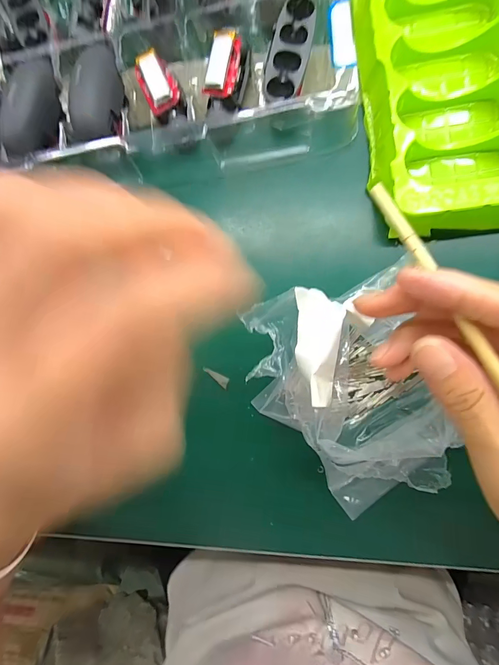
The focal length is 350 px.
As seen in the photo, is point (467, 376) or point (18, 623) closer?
point (467, 376)

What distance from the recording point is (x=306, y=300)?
0.202 meters

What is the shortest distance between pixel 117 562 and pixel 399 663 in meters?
0.885

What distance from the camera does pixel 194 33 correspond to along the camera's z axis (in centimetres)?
22.1

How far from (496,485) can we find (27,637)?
95.2 cm

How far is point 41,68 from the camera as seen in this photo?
0.227 metres

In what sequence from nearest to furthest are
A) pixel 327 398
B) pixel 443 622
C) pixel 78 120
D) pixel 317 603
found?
pixel 327 398 → pixel 78 120 → pixel 317 603 → pixel 443 622

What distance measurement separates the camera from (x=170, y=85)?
0.726 ft

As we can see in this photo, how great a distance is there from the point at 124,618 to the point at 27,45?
78.6 cm

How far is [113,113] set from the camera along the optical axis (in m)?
0.221

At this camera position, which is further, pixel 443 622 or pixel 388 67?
pixel 443 622

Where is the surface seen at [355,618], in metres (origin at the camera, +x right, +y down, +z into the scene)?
(0.078, 0.208, 0.255)

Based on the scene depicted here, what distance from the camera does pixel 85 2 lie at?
230 mm

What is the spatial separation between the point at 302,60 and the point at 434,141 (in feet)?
0.312

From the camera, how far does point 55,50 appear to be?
0.750 feet

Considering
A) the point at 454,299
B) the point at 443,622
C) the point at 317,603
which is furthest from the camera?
the point at 443,622

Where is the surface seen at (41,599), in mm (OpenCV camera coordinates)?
(-475, 609, 798)

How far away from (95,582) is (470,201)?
109.3 centimetres

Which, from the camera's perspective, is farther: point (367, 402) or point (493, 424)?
point (367, 402)

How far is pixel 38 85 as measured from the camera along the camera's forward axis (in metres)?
0.225

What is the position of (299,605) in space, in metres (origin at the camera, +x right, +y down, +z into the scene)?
(0.041, 0.221, 0.282)

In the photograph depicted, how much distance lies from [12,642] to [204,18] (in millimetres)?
1010

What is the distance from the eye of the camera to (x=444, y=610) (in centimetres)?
31.8
